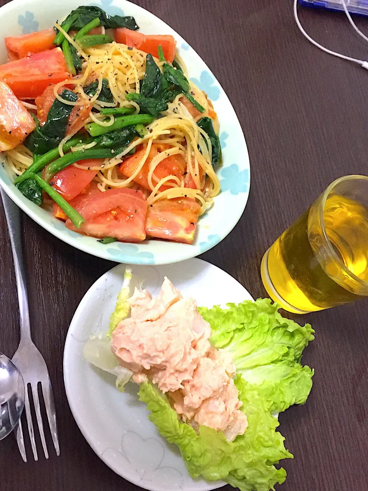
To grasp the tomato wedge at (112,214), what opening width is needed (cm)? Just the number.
3.3
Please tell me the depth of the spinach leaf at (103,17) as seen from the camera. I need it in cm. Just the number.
41.6
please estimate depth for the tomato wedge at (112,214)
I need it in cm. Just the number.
37.6
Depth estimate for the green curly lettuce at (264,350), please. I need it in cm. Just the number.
37.9
